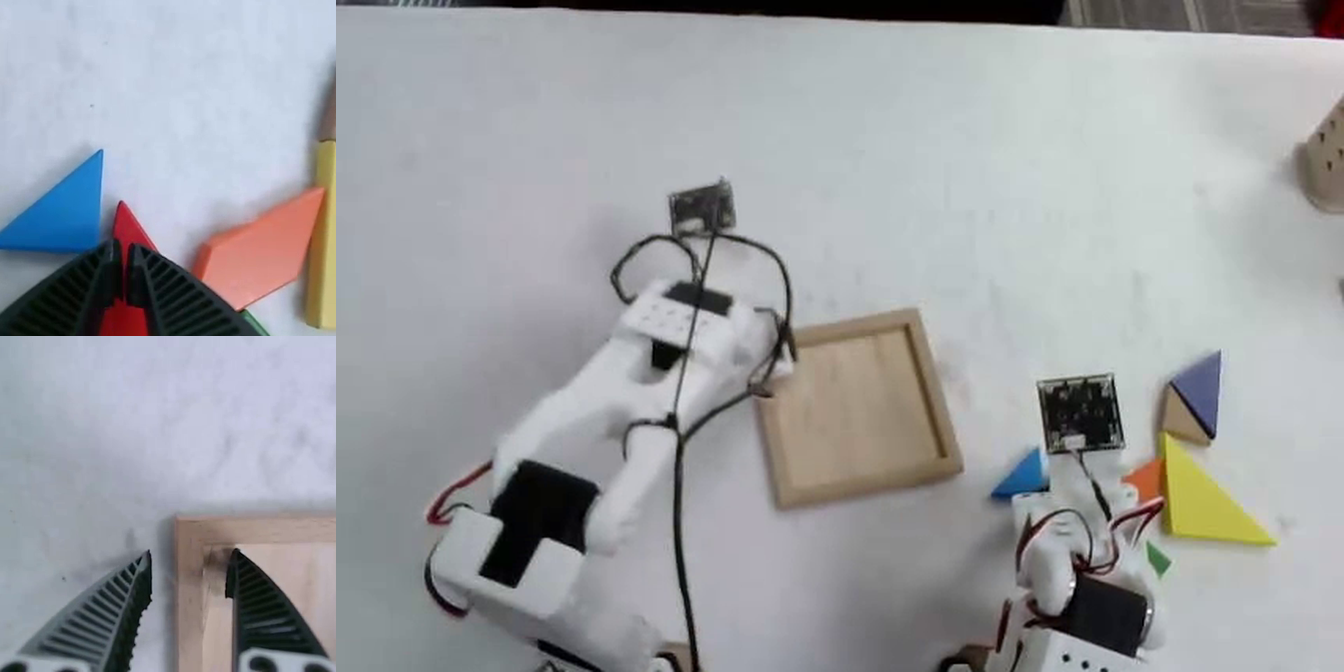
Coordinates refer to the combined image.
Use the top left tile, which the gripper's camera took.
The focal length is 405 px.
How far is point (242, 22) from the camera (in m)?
0.151
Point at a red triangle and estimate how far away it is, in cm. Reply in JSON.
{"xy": [124, 222], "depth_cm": 13.3}
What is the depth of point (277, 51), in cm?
15.3
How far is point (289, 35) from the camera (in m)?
0.154
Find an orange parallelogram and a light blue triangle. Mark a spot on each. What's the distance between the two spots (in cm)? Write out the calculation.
Orange parallelogram: pixel (257, 248), depth ≈ 13.8 cm
Light blue triangle: pixel (55, 221), depth ≈ 12.6 cm
Difference in the image plane ≈ 6.7 cm
Depth difference = 13.8 − 12.6 = 1.2 cm
Distance = √(difference in the image plane² + depth difference²) = √(6.7² + 1.2²) = 6.8 cm
